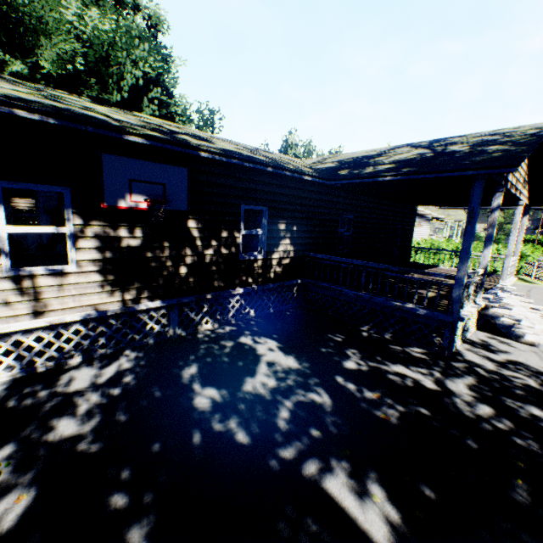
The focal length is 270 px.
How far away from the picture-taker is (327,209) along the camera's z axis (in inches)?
415

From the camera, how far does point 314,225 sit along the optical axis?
10156 millimetres

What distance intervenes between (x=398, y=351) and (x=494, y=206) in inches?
202

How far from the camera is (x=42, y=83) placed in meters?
18.0

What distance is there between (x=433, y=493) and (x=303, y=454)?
1.61 meters

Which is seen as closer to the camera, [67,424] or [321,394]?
[67,424]

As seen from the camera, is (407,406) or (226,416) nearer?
(226,416)

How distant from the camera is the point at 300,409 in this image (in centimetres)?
468

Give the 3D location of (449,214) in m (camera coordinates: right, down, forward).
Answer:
(25.12, -8.09, 38.38)

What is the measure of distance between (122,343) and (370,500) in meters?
5.68

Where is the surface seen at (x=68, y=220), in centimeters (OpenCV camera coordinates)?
(-388, -98, 518)

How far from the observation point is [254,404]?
4.75 meters

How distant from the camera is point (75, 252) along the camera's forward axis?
533cm

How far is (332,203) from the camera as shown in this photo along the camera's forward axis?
1066cm

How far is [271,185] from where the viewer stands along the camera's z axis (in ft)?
27.7

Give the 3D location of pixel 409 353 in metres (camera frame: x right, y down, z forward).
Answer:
(3.56, 2.11, 7.01)

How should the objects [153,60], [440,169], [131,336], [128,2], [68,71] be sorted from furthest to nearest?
[128,2] > [153,60] > [68,71] > [131,336] > [440,169]

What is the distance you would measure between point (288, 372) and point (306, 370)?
0.42m

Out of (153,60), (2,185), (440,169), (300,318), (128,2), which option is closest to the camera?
(2,185)

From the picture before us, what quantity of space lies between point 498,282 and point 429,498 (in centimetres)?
1225

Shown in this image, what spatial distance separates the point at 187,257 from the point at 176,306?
4.25 ft

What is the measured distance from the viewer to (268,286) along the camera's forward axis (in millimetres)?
8945
